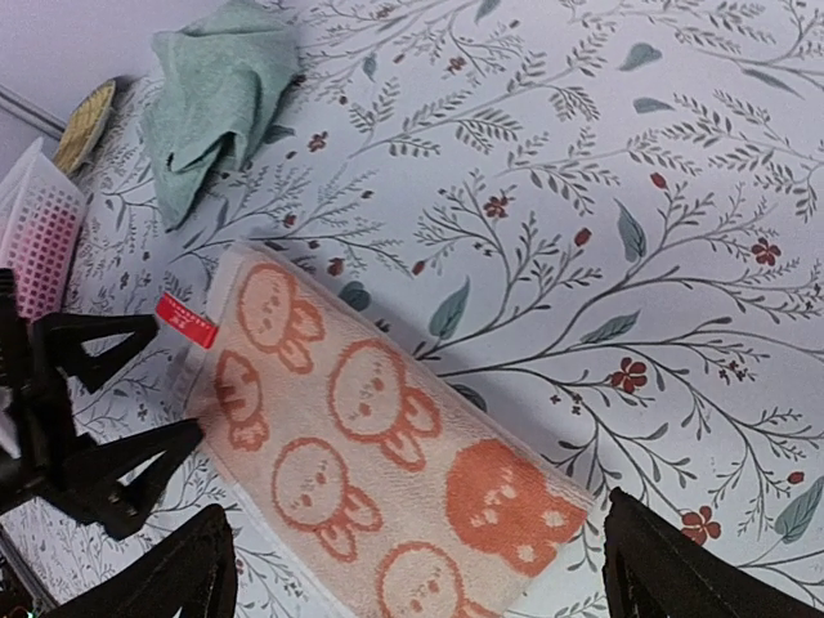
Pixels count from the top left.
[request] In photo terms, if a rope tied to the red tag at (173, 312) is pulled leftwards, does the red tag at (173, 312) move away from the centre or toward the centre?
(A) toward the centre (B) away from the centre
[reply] B
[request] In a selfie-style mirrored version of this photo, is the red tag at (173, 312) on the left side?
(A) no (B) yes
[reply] A
